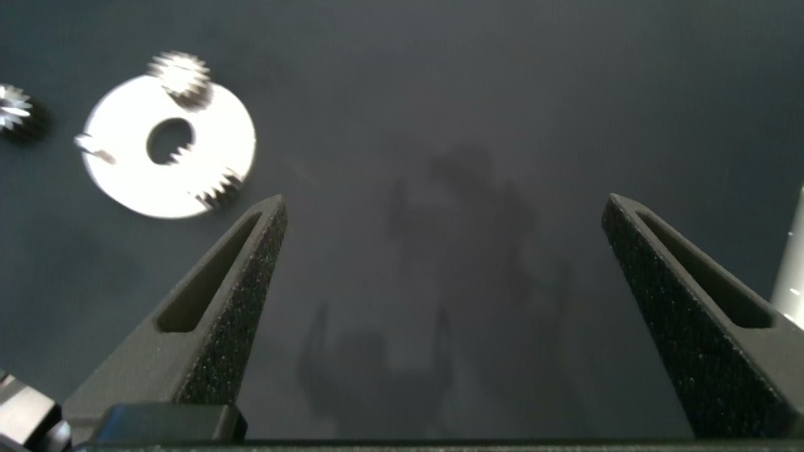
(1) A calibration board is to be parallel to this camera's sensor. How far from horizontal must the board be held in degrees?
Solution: approx. 13 deg
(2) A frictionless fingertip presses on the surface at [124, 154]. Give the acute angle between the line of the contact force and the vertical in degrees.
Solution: approx. 5 deg
